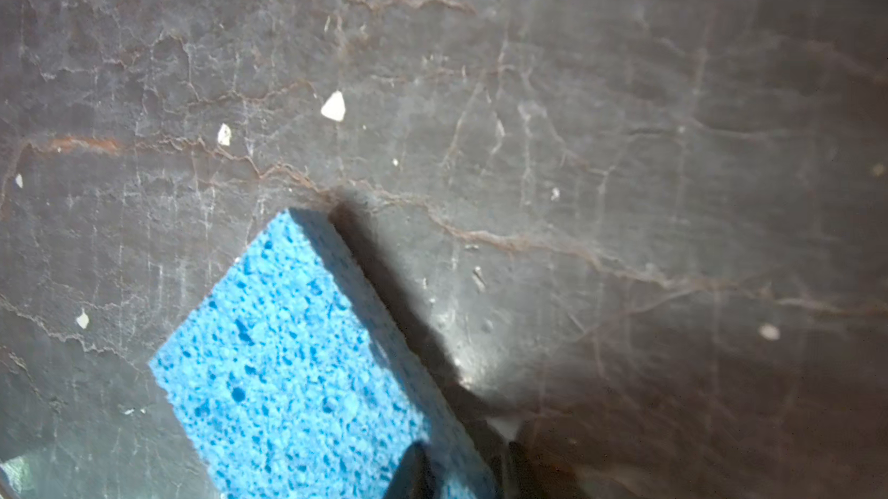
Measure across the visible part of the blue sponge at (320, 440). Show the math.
True span ≈ 7.3 cm
Opposite edges: (221, 494), (432, 380)
Span in the image = sqrt((432 - 221)^2 + (494 - 380)^2) = 240 px
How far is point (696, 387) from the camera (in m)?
0.081
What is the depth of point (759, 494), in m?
0.077
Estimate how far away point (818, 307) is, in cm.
7.3
